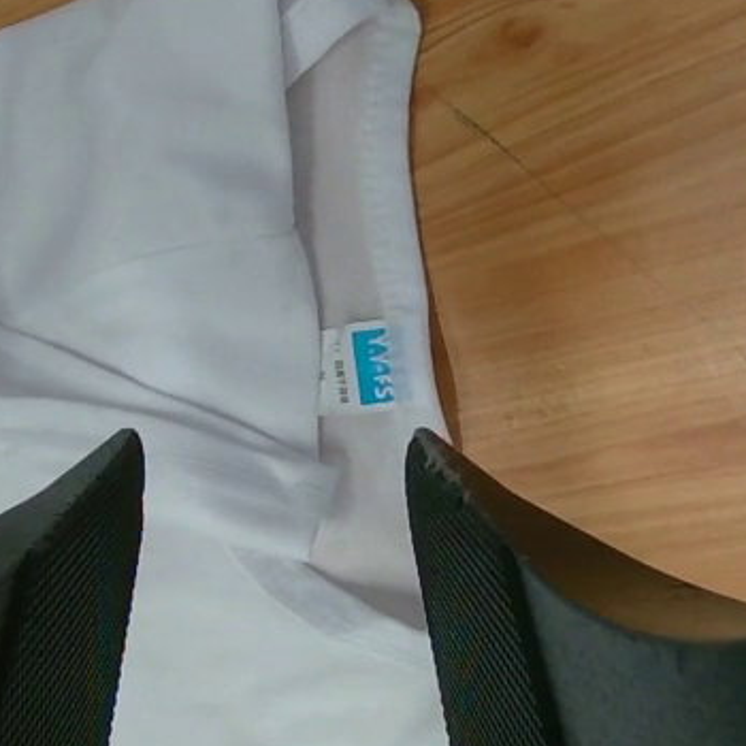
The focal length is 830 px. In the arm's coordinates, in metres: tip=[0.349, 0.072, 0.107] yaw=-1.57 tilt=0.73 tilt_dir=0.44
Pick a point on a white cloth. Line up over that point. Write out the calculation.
White cloth: pixel (105, 224)
Going straight down, the gripper lands at: (389, 352)
Gap right in the image ≈ -0.087 m
Gap up in the image ≈ 0.032 m
Image right, in the arm's axes = (cos(yaw), sin(yaw)) = (cos(-1.57), sin(-1.57)) = (0.001, -1.000)
Image up, in the arm's axes = (-sin(yaw), cos(yaw)) = (1.000, 0.001)
Move = gap right × image right + gap up × image up = -0.087 × (0.001, -1.000) + 0.032 × (1.000, 0.001) = (0.032, 0.087) m
Target = tip + move = (0.349, 0.072) + (0.032, 0.087) = (0.381, 0.159) m
Length of the move = √(0.032² + 0.087²) = 0.093 m
Lined up already (within 0.02 m)? 0.093 ≥ 0.02, so no
